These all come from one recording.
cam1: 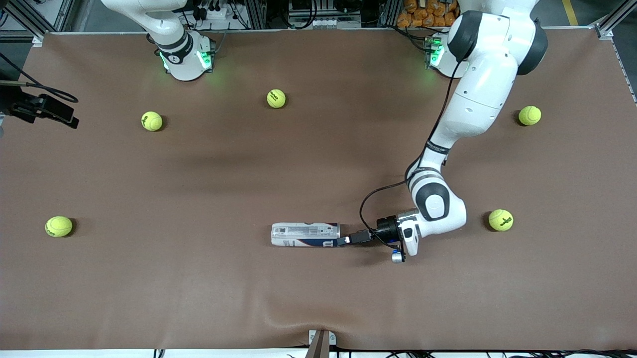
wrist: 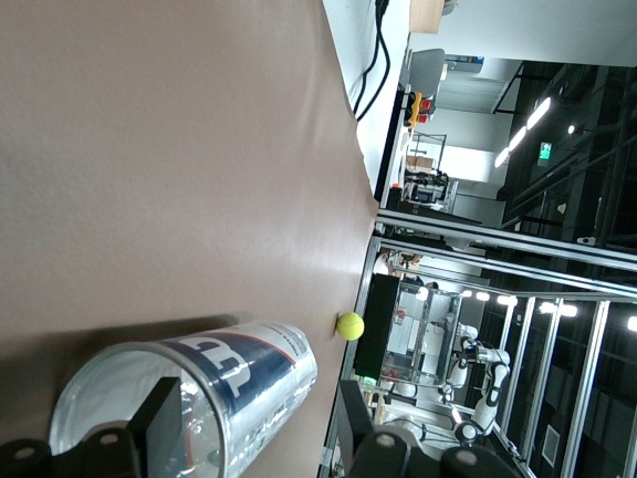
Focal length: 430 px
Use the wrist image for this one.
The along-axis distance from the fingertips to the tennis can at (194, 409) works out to 3.8 cm.
